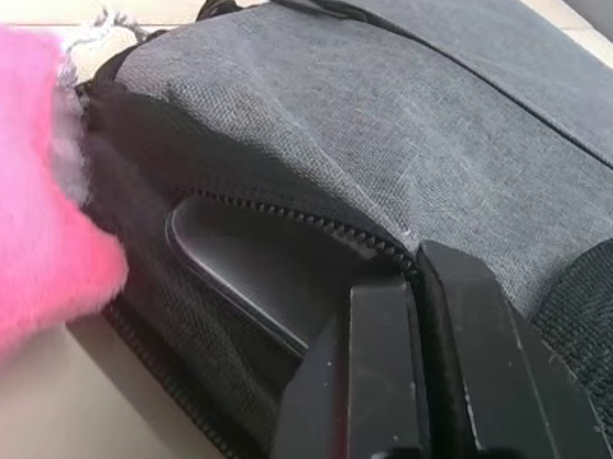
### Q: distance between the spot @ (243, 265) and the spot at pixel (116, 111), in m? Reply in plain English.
Approximately 0.041 metres.

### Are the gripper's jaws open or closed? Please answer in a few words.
Closed on the fabric edge

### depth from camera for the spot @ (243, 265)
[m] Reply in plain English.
Roughly 0.106 metres from the viewpoint.

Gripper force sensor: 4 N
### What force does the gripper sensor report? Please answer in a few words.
4 N

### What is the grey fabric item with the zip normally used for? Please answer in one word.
Carrying

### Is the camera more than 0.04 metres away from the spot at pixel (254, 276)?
Yes.

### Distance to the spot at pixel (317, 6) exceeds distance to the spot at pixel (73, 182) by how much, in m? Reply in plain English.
Estimated 0.044 metres.

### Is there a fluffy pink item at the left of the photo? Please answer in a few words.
Yes, there is

